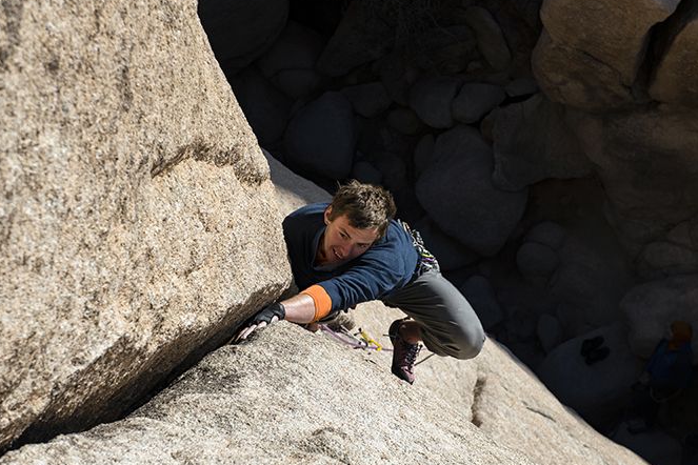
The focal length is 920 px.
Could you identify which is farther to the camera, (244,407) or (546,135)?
(546,135)

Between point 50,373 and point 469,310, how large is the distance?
199 cm

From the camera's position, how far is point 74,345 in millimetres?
1663

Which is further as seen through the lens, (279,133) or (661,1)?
(279,133)

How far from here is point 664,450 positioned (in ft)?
22.8

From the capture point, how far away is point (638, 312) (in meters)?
7.03

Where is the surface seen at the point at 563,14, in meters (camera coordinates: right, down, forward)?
(1.33, -1.36, 5.68)

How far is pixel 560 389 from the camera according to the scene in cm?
713

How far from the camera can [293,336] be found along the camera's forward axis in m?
2.54

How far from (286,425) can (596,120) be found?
5189 mm

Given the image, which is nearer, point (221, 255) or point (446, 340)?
point (221, 255)

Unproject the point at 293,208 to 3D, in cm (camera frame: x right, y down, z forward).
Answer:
(-26, -11, 419)

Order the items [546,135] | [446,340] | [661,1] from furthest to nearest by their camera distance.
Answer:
[546,135] → [661,1] → [446,340]

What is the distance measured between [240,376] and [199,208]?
0.41 meters

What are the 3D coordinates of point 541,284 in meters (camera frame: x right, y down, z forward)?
(1.66, 0.45, 7.94)

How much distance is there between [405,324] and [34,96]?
2.19 meters

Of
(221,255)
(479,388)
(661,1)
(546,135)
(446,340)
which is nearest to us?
(221,255)

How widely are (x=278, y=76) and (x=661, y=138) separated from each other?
350cm

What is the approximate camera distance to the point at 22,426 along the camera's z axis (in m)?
1.65

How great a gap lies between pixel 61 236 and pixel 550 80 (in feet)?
17.4

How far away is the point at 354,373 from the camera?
8.22 feet

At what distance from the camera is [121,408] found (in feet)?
6.74

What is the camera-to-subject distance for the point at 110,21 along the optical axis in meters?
1.75
